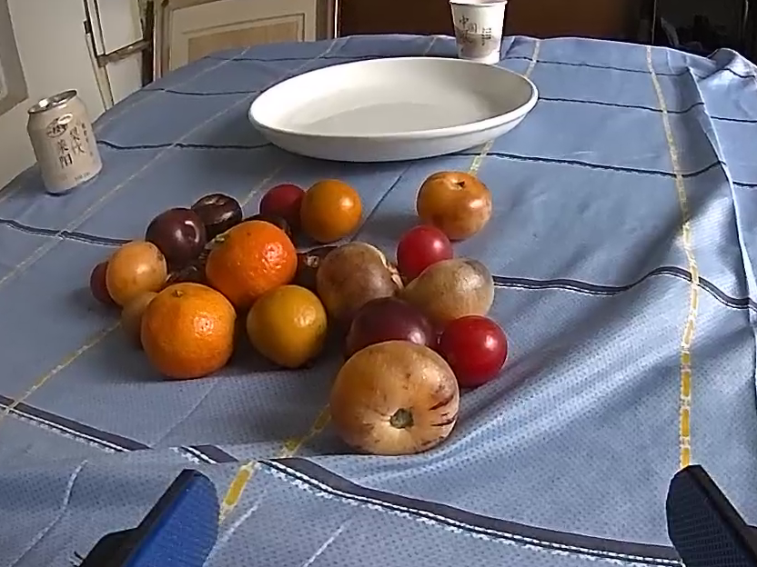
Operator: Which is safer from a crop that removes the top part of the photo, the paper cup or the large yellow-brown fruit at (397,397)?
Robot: the large yellow-brown fruit
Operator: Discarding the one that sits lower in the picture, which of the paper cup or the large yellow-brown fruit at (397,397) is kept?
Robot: the paper cup
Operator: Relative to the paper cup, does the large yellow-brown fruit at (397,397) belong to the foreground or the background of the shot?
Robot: the foreground
